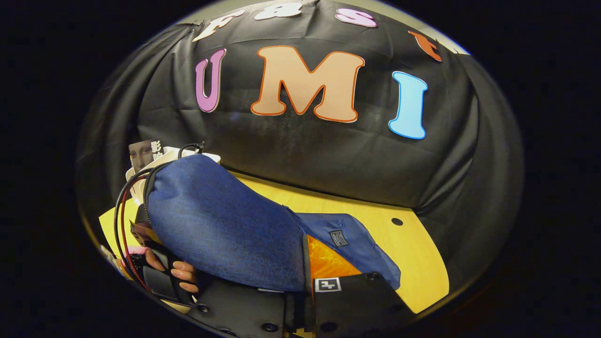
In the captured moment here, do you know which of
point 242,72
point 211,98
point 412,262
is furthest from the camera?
point 211,98

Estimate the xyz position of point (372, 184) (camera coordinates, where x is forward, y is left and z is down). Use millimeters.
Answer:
(557, -282, 52)

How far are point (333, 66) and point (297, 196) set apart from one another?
0.550 m

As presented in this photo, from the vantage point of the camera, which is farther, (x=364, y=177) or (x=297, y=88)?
(x=364, y=177)

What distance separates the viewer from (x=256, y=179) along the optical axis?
25.92 inches

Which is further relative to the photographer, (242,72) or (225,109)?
(225,109)

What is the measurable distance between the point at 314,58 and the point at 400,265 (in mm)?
752

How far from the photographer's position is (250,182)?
24.65 inches

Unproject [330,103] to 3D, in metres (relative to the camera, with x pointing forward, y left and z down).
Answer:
(0.438, -0.095, -0.257)

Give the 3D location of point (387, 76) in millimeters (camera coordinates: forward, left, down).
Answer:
(354, -294, -379)

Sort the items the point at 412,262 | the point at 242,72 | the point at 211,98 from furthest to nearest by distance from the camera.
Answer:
1. the point at 211,98
2. the point at 242,72
3. the point at 412,262

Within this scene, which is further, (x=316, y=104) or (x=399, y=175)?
(x=399, y=175)

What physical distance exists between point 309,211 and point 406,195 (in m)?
0.447

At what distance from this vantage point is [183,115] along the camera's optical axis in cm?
52.1

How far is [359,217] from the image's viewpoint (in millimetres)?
500

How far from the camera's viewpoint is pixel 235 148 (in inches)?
22.69

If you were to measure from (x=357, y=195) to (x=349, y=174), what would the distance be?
0.118m

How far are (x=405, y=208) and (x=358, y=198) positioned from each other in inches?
10.95

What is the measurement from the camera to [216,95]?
460mm

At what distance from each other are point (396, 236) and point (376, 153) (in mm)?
348

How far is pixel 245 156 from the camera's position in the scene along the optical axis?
1.923 feet

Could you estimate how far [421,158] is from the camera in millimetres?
468

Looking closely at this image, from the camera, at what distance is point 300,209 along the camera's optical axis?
50.8 centimetres
